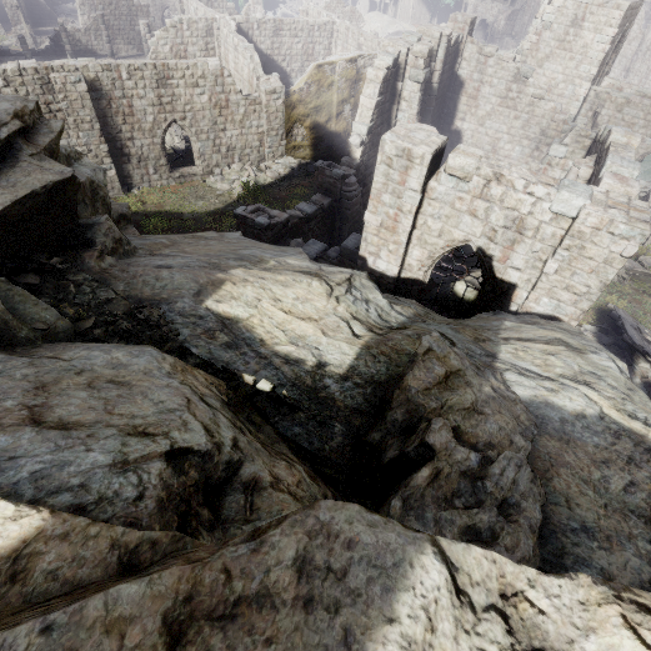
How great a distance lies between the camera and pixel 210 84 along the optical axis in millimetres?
21388

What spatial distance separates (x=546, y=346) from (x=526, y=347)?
0.33 meters

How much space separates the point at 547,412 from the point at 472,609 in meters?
3.77

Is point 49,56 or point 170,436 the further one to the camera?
point 49,56

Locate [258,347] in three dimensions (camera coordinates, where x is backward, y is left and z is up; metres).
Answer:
(-5.40, 0.89, -0.28)

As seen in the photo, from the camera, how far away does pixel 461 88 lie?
24.3m

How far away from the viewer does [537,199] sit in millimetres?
8473

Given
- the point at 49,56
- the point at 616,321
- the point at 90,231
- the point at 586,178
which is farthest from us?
the point at 49,56

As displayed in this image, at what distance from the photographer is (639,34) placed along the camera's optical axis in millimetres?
42733

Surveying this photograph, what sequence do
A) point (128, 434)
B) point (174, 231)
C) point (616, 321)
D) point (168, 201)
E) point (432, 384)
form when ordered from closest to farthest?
point (128, 434) < point (432, 384) < point (616, 321) < point (174, 231) < point (168, 201)

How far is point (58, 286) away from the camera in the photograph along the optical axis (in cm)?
551

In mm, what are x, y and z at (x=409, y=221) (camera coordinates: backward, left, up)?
(-10150, -2187, 2727)

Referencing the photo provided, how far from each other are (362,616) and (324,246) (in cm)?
1251

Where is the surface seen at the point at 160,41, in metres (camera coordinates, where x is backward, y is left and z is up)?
(-26.90, 11.23, 19.46)

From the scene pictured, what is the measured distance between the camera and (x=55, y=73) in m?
18.4

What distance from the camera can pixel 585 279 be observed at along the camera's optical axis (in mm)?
8697

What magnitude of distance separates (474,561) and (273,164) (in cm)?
2704

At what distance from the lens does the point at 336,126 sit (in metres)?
26.0

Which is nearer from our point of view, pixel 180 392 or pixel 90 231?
pixel 180 392

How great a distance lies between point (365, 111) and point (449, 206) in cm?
969

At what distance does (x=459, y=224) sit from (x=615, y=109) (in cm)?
2497

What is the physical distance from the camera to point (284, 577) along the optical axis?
165cm

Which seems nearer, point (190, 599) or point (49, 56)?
point (190, 599)
